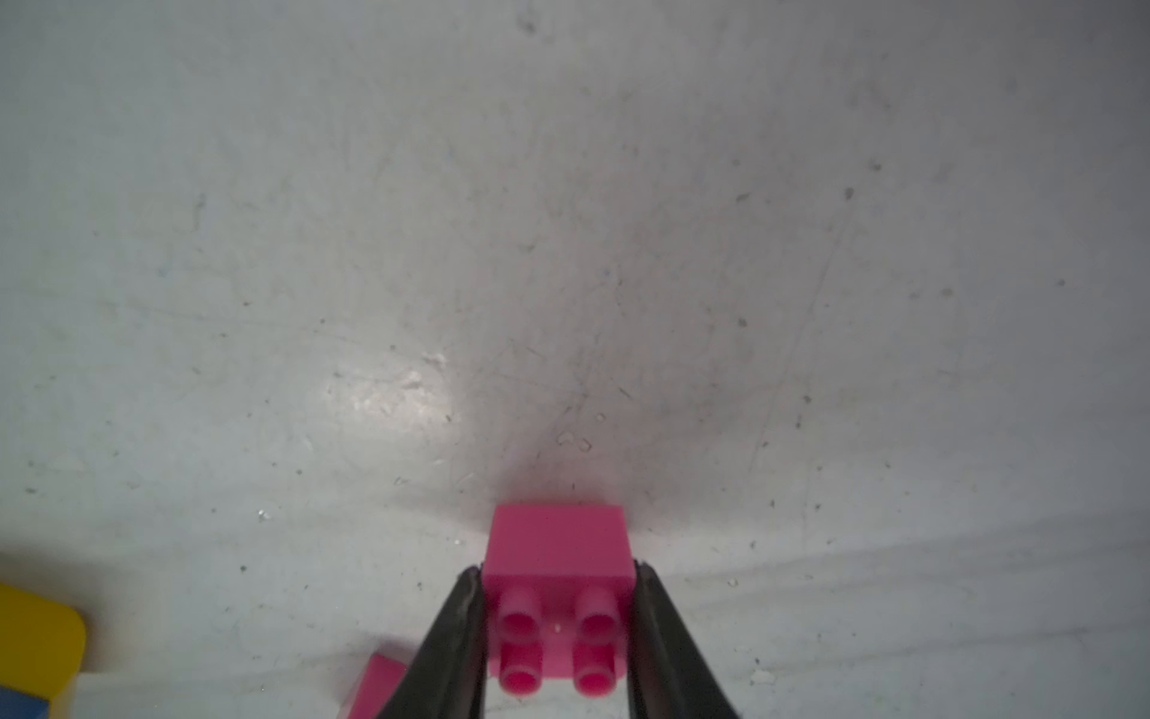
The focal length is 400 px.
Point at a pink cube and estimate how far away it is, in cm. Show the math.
Position in the image: (557, 565)
Edges: (486, 600), (630, 601)
Apparent size = √((630 − 486)² + (601 − 600)²) = 144 px
True size ≈ 3.0 cm
Distance = focal length × true size / apparent size = 400 × 3.0 / 144 = 8.3 cm
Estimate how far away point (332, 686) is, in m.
0.129
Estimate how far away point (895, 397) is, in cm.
9.4
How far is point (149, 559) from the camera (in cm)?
10.9
